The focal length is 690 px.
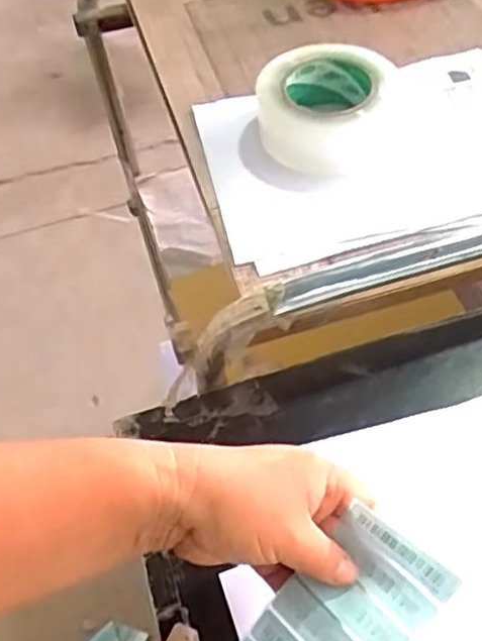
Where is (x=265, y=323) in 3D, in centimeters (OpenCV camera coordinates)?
(1.8, 0.3, 49.8)

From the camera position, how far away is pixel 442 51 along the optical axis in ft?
2.331

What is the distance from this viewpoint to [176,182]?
1047 mm

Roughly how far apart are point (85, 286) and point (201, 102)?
130.7cm

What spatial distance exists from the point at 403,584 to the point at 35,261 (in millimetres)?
1784

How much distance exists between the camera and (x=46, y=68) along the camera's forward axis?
236.0 centimetres

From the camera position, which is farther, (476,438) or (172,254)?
(172,254)

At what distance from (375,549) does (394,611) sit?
34 mm

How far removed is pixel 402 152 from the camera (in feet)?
1.946

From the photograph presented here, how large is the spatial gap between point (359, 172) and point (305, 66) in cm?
11.3

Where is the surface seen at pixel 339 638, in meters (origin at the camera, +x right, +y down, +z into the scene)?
(0.053, 0.173, 0.361)

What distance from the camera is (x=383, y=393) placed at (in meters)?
0.521

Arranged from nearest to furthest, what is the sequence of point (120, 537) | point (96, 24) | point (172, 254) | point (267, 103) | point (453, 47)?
point (120, 537) < point (267, 103) < point (453, 47) < point (96, 24) < point (172, 254)

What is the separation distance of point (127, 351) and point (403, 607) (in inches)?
60.48

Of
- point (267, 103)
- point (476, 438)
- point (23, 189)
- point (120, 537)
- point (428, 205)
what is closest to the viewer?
point (120, 537)

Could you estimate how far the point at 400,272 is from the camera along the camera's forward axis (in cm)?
50.8

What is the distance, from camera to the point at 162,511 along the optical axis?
339 millimetres

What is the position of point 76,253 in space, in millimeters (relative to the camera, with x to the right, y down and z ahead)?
(-446, -178, 1963)

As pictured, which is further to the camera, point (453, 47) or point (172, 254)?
point (172, 254)

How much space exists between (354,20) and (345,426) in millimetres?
489

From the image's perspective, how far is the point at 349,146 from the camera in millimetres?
610

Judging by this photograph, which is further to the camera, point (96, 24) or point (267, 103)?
point (96, 24)

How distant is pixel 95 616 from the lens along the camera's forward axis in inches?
51.56
